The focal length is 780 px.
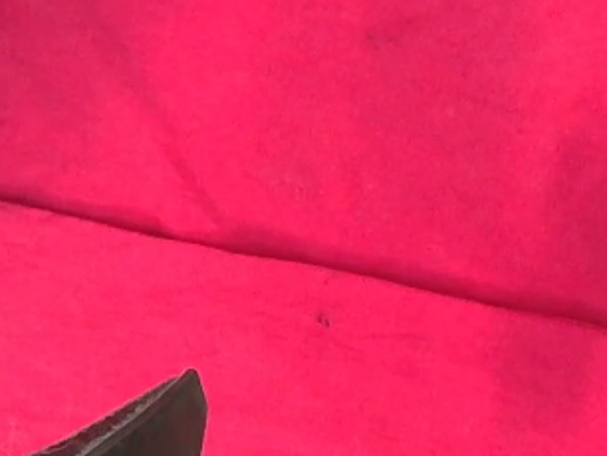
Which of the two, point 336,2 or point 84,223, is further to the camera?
point 84,223

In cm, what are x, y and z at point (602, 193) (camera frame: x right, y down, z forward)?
(10.6, -1.3, 26.7)

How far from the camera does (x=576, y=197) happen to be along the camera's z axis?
0.269 meters

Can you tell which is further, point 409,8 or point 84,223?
point 84,223

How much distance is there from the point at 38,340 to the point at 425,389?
6.07 inches

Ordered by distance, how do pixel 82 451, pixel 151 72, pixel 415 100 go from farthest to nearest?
pixel 151 72, pixel 415 100, pixel 82 451

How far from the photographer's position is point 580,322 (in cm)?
26.8

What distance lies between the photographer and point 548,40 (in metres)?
0.272

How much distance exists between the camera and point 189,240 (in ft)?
1.005

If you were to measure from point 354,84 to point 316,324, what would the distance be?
90 millimetres

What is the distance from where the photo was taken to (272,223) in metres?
0.298

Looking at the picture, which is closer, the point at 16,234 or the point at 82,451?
the point at 82,451

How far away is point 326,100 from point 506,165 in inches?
2.78

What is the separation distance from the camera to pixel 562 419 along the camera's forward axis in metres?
0.268

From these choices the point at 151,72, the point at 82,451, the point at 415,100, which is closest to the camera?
the point at 82,451

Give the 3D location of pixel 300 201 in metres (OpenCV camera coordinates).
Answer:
(0.000, -0.010, 0.295)

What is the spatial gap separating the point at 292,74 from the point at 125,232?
0.088 metres

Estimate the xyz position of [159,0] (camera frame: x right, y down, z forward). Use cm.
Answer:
(-5.2, -8.4, 30.8)

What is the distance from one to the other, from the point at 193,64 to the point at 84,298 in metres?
0.100

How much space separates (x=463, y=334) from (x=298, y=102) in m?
0.105

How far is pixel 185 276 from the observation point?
307mm

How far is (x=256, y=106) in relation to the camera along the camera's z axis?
0.299 metres

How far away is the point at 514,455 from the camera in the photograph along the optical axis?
27.4 cm
